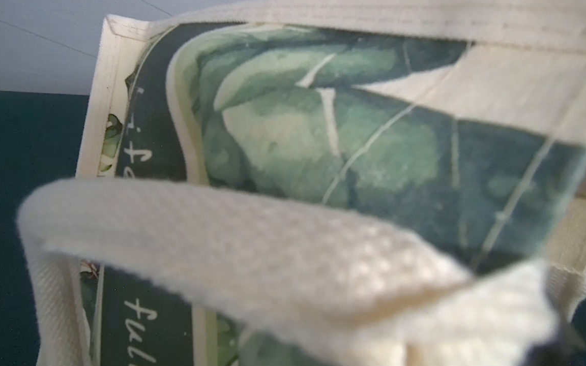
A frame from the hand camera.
| point (24, 102) depth from viewpoint | 50 cm |
| point-to-point distance point (408, 161)–point (26, 86) | 64 cm |
| point (26, 86) distance to camera | 52 cm |
| point (313, 60) observed depth | 7 cm |
| extra depth of point (42, 120) over point (379, 194) | 43 cm |
| point (408, 161) z distance from camera | 6 cm |
